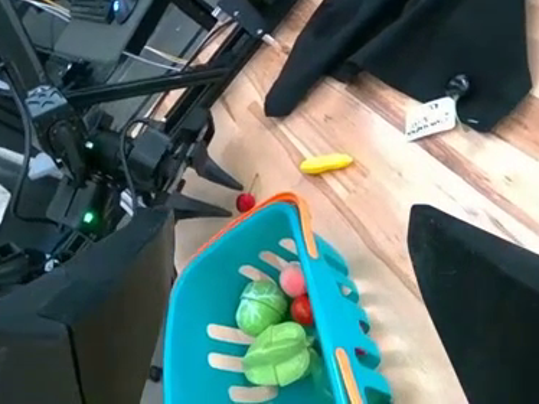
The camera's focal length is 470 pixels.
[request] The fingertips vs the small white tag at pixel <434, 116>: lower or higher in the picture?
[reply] lower
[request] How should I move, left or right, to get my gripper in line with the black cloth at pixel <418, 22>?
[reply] right
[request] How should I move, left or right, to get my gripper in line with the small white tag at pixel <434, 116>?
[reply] right
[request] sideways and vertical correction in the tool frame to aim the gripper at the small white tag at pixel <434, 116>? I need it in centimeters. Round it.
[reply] right: 16 / down: 7
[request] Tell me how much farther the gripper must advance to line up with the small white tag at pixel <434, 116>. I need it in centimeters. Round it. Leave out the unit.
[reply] 32
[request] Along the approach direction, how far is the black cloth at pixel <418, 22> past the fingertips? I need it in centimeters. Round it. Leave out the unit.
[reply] 39
